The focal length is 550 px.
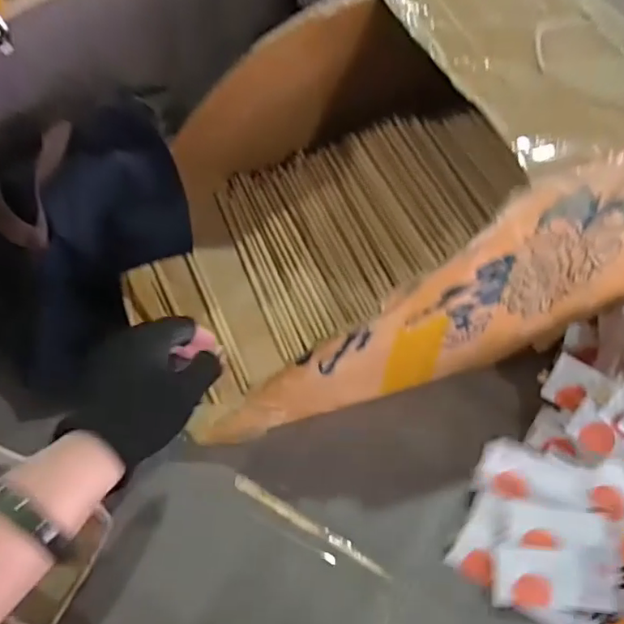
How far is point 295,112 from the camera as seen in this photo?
0.613 meters

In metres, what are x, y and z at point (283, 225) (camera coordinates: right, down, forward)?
(-0.030, -0.085, 0.609)

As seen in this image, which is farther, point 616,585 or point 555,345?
point 555,345

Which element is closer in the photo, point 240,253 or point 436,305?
point 436,305

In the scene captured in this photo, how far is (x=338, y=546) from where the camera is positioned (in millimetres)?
426

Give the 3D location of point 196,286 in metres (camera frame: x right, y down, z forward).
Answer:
(-0.117, -0.020, 0.576)

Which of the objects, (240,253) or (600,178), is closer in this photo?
(600,178)

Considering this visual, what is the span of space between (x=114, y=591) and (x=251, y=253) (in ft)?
1.149

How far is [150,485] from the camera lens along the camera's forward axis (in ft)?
1.475

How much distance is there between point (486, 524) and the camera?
43.5cm

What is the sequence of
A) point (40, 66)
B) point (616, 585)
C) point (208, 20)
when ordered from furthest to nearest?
1. point (208, 20)
2. point (40, 66)
3. point (616, 585)

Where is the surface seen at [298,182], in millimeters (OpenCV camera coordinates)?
(-14, -134, 634)

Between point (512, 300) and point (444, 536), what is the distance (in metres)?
0.214

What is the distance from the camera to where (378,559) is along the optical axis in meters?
0.426

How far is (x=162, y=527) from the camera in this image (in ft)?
1.385

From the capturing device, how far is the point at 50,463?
0.315 m

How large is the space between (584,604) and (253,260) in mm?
440

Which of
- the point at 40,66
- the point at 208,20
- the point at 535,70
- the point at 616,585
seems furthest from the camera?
the point at 208,20

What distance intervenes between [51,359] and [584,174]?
17.72 inches

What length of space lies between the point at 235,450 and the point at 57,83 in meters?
0.393

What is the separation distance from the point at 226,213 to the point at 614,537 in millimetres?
495

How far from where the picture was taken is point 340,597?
1.314 feet

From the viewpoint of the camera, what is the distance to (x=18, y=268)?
486 millimetres
